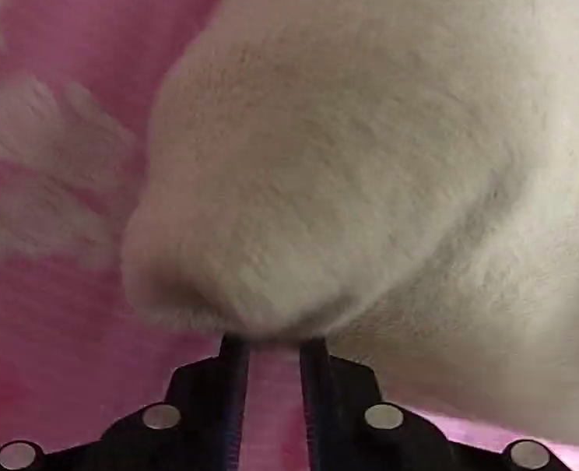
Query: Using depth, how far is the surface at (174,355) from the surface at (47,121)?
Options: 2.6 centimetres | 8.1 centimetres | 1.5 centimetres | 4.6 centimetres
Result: 8.1 centimetres
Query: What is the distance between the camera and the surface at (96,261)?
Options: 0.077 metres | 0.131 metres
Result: 0.131 metres
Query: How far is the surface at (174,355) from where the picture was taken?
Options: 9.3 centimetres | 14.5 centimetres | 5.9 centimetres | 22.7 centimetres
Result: 14.5 centimetres
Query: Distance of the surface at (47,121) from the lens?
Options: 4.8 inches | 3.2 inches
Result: 4.8 inches
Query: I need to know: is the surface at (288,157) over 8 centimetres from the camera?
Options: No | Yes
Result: Yes
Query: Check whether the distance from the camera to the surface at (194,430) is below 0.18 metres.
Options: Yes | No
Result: Yes
